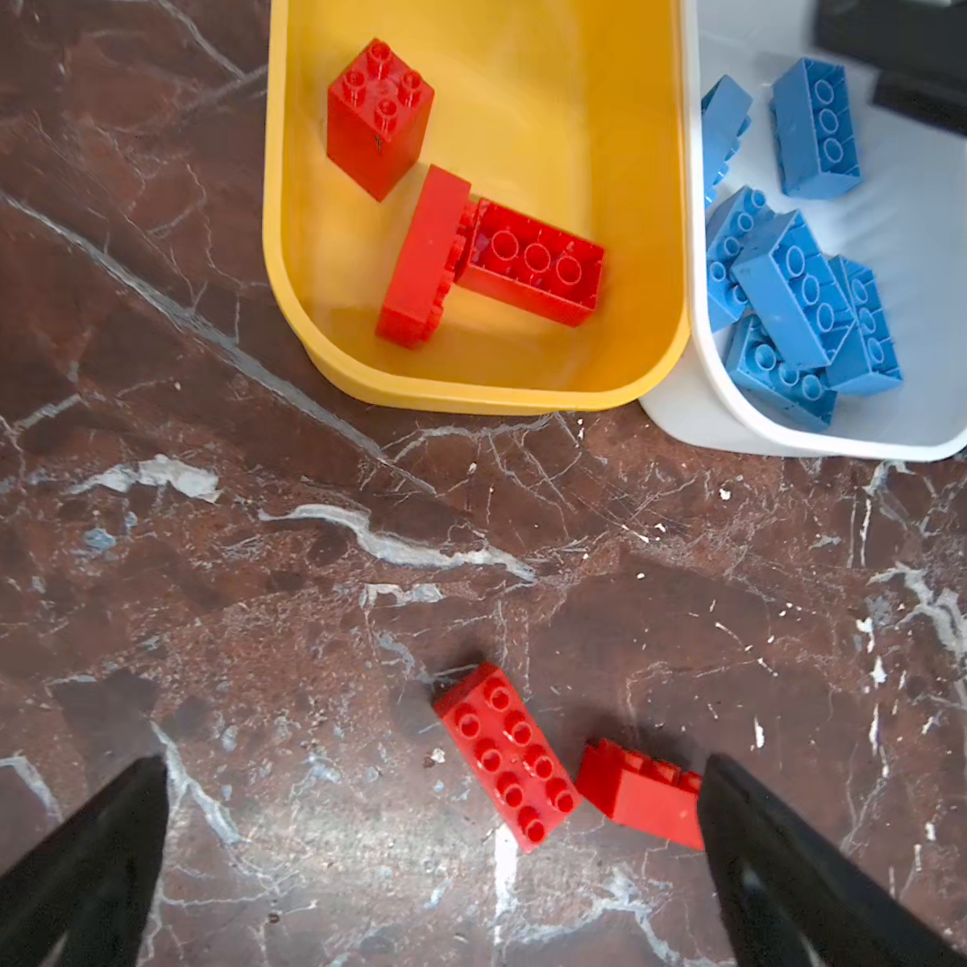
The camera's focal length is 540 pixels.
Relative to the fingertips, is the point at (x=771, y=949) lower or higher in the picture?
Lower
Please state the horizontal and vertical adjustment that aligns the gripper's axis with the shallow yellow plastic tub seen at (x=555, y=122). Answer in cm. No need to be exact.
7 cm right, 12 cm up
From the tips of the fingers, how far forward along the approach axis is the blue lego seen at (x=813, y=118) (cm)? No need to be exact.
Roughly 28 cm
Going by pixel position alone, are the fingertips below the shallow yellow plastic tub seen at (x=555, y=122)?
Yes
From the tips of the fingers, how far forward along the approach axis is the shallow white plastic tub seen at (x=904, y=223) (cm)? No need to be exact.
Roughly 25 cm
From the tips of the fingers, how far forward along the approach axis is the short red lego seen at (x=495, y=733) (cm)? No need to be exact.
Roughly 9 cm
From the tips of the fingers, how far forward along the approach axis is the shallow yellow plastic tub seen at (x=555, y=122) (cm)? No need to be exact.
Roughly 27 cm
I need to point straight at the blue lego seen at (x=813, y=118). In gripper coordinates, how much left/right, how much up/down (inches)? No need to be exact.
8 in right, 5 in up
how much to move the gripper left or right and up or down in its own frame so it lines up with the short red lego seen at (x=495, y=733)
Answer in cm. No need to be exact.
3 cm right, 10 cm down
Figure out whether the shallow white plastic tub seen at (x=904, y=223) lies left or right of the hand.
Right
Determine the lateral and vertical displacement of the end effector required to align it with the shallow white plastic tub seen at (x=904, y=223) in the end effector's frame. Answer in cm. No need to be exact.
25 cm right, 7 cm up
